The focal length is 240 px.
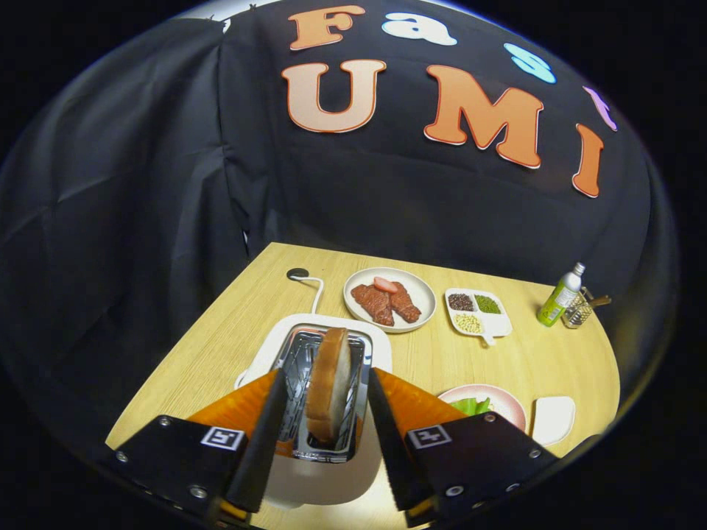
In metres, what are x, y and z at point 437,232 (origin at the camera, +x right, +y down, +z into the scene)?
(0.261, -0.117, 0.715)

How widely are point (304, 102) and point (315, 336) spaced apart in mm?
728

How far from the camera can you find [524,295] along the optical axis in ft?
1.917

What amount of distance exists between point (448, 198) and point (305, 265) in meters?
0.461

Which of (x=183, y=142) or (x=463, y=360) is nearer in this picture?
(x=463, y=360)

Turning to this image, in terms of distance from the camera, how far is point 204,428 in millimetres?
55

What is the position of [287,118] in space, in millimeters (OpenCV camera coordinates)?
(-191, -534, 607)

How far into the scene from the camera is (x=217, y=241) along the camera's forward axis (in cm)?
74.5

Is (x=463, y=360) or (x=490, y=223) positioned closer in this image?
(x=463, y=360)

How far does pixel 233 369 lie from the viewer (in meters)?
0.310

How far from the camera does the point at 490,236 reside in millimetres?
672

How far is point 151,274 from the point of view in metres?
0.529

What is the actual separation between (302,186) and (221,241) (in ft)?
1.175

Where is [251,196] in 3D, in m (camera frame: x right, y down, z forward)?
(-0.359, -0.286, 0.781)

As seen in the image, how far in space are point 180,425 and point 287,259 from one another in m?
0.591

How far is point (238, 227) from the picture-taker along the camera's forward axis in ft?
2.648

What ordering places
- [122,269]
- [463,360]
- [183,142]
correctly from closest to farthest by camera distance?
1. [463,360]
2. [122,269]
3. [183,142]

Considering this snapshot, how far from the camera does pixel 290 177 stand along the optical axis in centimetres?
74.3

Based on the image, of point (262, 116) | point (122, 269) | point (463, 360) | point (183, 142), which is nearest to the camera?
point (463, 360)

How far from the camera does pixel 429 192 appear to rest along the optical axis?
2.134 ft

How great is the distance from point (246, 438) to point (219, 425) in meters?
0.018

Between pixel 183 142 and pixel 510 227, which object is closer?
pixel 183 142

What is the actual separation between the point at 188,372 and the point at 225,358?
7.2 cm
